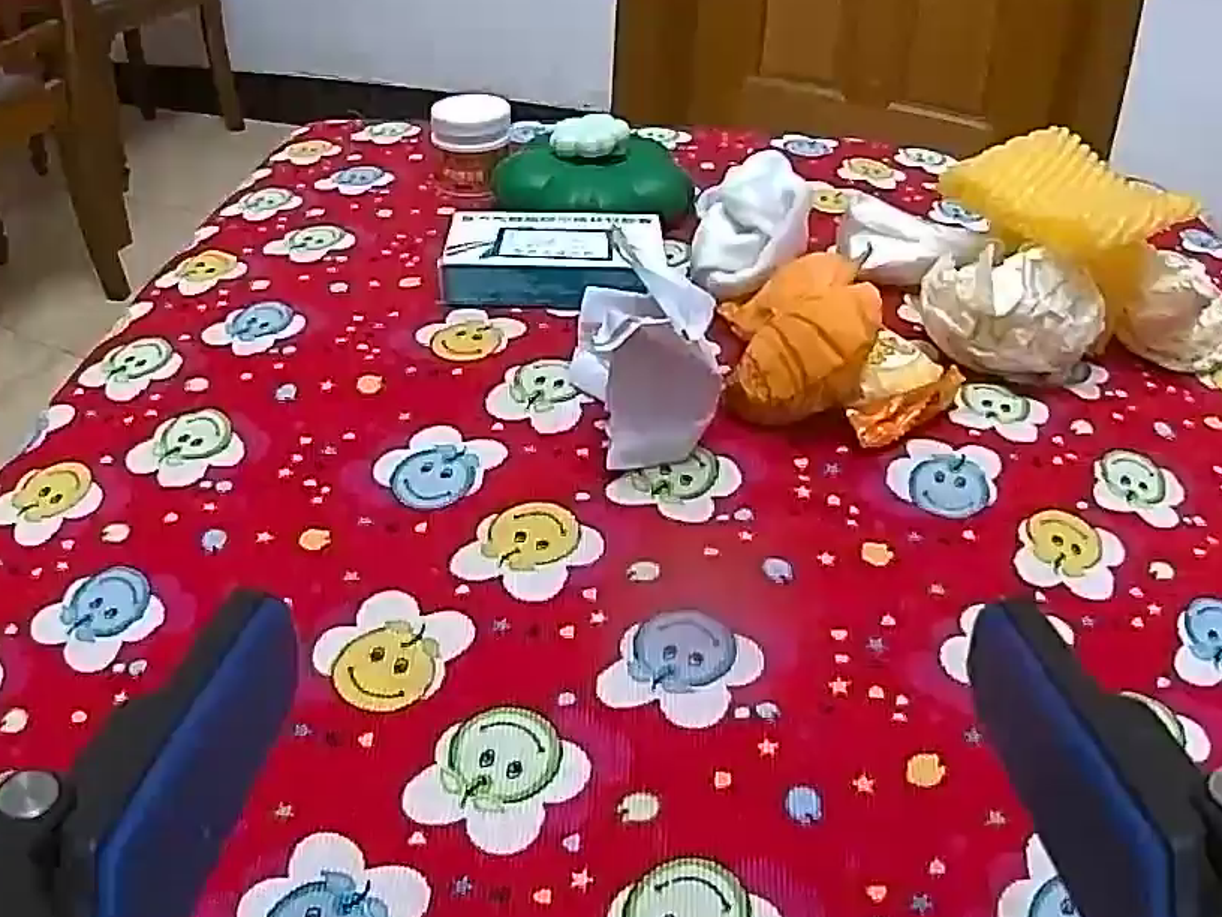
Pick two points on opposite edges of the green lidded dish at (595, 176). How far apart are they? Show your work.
Real span ≈ 8.6 cm
Edge pixels: (503, 160), (683, 170)
Apparent span = √((683 - 503)² + (170 - 160)²) = 180 px
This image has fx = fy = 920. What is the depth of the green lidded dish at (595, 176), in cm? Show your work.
Distance from the camera = focal length · real span / apparent span = 920 · 8.6 / 180 = 44.0 cm
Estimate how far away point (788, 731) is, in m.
0.202
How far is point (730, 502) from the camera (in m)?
0.273
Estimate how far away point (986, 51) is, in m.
1.702
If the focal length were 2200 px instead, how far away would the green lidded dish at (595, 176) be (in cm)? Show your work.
Distance from the camera = focal length · real span / apparent span = 2200 · 8.6 / 180 = 105.1 cm
